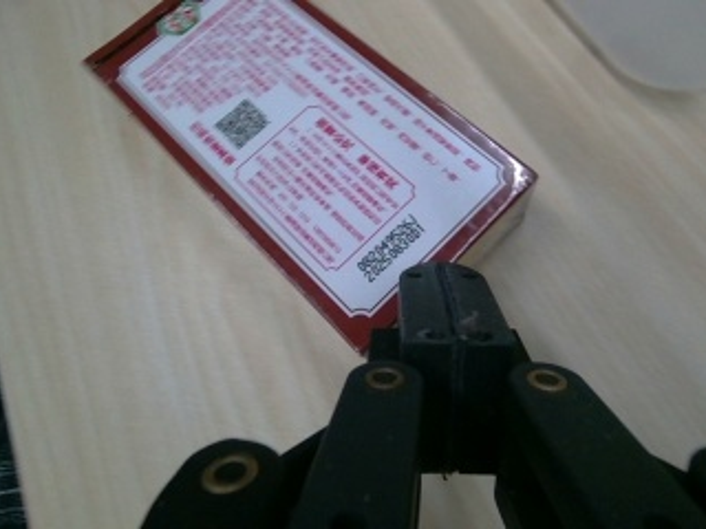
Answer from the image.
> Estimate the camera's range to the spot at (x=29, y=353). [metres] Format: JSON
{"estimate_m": 0.146}
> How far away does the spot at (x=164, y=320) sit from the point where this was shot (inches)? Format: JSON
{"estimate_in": 5.5}
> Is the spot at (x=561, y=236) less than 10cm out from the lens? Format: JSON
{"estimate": false}
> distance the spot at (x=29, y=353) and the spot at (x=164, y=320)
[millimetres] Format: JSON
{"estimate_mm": 42}
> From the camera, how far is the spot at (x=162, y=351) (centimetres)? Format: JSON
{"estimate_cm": 13.8}
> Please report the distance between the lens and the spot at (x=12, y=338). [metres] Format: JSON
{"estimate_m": 0.149}
